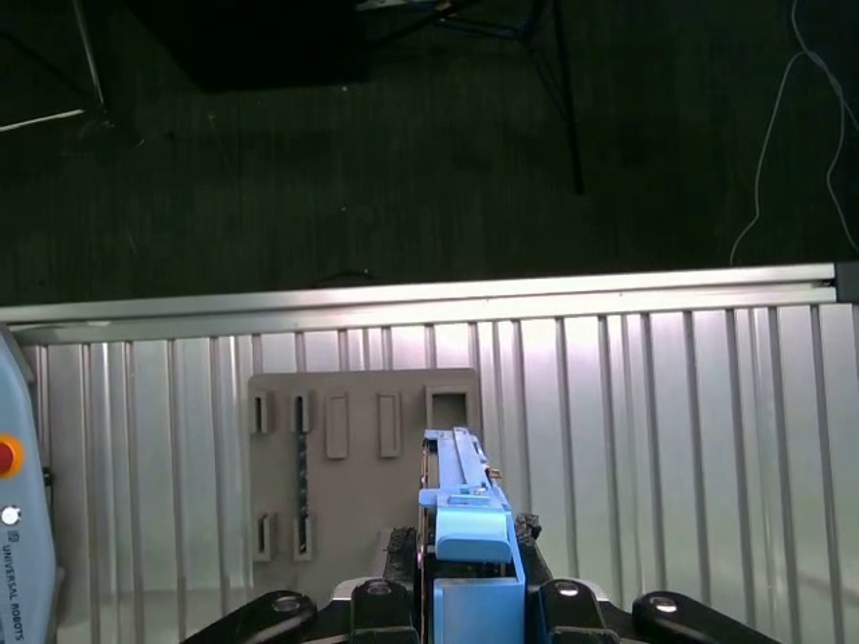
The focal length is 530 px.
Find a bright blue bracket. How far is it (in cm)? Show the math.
Pixel: (475, 530)
Opposite edges: (435, 541), (514, 533)
Apparent span = √((514 − 435)² + (541 − 533)²) = 79 px
Actual span ≈ 2.0 cm
Distance from the camera = focal length × actual span / apparent span = 530 × 2.0 / 79 = 13.4 cm
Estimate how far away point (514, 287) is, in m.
0.488
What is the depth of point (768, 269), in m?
0.488
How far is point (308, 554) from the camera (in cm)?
45.0
